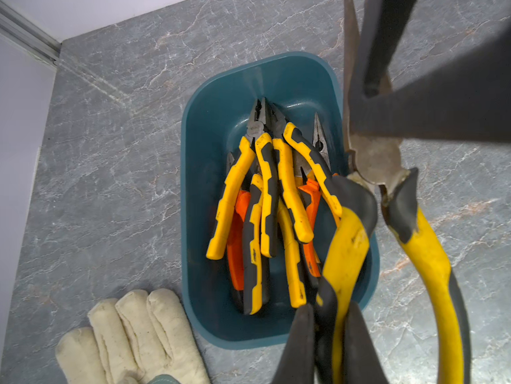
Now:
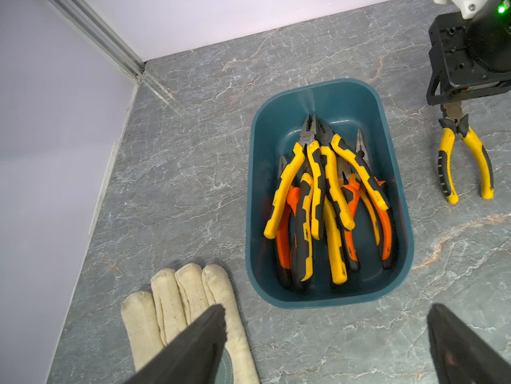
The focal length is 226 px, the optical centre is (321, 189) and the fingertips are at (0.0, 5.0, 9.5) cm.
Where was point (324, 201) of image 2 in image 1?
[277, 209]
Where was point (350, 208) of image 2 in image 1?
[309, 214]
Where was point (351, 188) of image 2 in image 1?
[308, 189]
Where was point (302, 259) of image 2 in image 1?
[248, 289]
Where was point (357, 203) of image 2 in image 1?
[316, 206]
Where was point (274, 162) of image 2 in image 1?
[222, 161]
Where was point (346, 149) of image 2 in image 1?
[300, 142]
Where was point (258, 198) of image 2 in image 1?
[200, 210]
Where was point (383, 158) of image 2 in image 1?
[344, 148]
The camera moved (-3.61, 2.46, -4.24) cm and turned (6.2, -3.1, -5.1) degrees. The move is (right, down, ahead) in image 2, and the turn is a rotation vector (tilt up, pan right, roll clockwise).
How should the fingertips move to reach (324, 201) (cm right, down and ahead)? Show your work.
Same point in image 1: (277, 209)
Lens distortion: small
With the camera's turn undone = (277, 209) rotated by (-6.2, 3.1, 5.1) degrees = (286, 230)
Shift in x = 286 - 324 = -38 px
Pixels from centre = 286 - 321 = -35 px
Depth = (focal length * move right - pixels from centre * move ahead) / shift = (226 * (-3.61) - (-35) * (-4.24)) / (-38) = (-815.86 - 148.4) / (-38) = -964.26 / (-38) = 25.4 cm
Right of the camera = (x - centre x) * depth / focal length = (324 - 321) * 25.4 / 226 = 0.3 cm
Down from the camera = (y - centre y) * depth / focal length = (201 - 189) * 25.4 / 226 = 1.3 cm
Offset = (right, down, depth) - fingertips = (0.3, 1.3, 25.4) - (0.0, 5.0, 9.5) = (0.3, -3.7, 15.9) cm
Between the fingers? no
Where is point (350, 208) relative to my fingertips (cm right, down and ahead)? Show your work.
Same point in image 1: (309, 214)
Lens distortion: small
With the camera's turn undone = (309, 214) rotated by (-6.2, 3.1, 5.1) degrees = (318, 238)
Shift in x = 318 - 350 = -32 px
Pixels from centre = 318 - 321 = -3 px
Depth = (focal length * move right - pixels from centre * move ahead) / shift = (226 * (-3.61) - (-3) * (-4.24)) / (-32) = (-815.86 - 12.72) / (-32) = -828.58 / (-32) = 25.9 cm
Right of the camera ~ 3.4 cm
Down from the camera ~ 2.0 cm
Offset = (right, down, depth) - fingertips = (3.4, 2.0, 25.9) - (0.0, 5.0, 9.5) = (3.4, -3.0, 16.4) cm
Between the fingers? no
